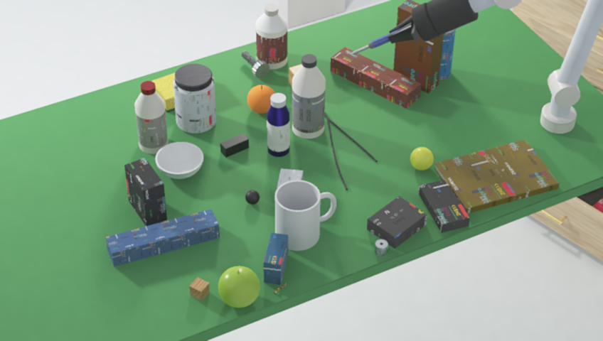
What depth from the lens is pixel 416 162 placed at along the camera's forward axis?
252.6cm

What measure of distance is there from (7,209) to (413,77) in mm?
898

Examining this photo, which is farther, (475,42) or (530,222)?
(530,222)

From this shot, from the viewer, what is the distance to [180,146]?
2562 millimetres

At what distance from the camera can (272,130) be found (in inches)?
99.77

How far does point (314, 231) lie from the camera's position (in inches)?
93.46

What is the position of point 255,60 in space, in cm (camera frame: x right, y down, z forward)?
(-10.0, -24.1, 277.4)

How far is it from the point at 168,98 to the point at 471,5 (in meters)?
0.674

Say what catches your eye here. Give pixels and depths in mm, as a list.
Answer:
- box (146, 192): 2369 mm

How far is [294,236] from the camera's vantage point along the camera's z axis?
7.745ft

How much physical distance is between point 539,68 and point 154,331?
1.088 m

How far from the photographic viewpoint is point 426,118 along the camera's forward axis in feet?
8.765

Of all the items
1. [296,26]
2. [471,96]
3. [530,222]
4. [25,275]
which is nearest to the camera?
[25,275]

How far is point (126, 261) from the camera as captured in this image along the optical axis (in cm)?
235.5

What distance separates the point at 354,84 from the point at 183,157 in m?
0.432

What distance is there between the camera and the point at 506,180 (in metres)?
2.510

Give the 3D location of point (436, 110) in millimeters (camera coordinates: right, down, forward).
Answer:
(287, -127, 2691)

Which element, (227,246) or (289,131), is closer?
(227,246)
